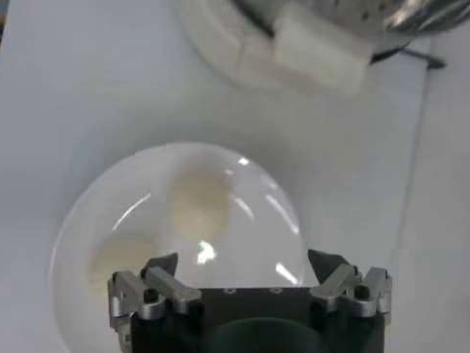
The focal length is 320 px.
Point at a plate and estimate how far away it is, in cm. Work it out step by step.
Position in the image: (74, 253)
Edge pixels: (52, 282), (286, 195)
Span in the image = sqrt((286 - 52)**2 + (282 - 195)**2) = 250 px
Actual span ~ 29.6 cm
Distance from the camera = focal length * actual span / span in the image = 320 * 29.6 / 250 = 37.9 cm
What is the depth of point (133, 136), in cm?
38.7
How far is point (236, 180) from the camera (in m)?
0.42
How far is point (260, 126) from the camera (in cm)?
44.0
